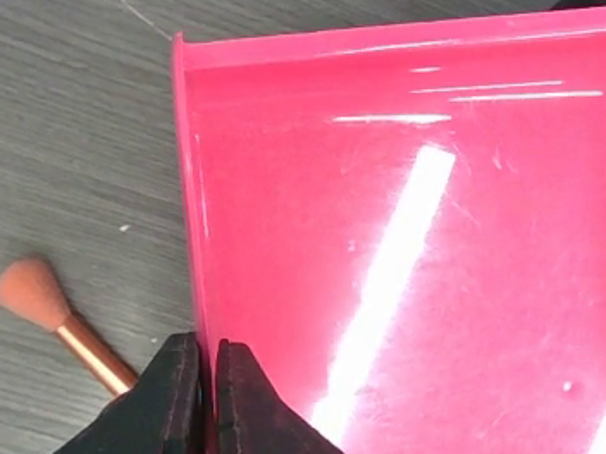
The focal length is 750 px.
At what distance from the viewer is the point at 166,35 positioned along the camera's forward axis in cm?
27.6

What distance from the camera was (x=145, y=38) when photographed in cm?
27.4

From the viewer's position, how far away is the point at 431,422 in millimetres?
178

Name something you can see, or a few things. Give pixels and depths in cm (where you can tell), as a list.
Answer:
- pink drawer (503, 24)
- peach-tipped brush (52, 313): 26.7 cm

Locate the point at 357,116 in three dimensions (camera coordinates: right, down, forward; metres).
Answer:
(0.011, -0.024, 0.166)

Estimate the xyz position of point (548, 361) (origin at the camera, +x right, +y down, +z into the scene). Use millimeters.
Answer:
(57, 32, 180)

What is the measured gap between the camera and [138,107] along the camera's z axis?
275 millimetres

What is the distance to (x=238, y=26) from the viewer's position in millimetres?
283

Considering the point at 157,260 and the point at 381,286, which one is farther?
the point at 157,260

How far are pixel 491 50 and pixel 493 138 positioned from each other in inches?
0.81

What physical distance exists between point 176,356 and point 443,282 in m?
0.07

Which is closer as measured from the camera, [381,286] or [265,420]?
[265,420]

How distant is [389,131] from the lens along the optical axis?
0.17 meters

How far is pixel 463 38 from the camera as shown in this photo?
5.97 inches

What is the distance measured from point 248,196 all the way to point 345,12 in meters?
0.15

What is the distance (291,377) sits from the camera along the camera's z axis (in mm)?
173

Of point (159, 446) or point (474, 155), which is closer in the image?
point (159, 446)

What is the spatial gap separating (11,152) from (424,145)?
0.538 feet
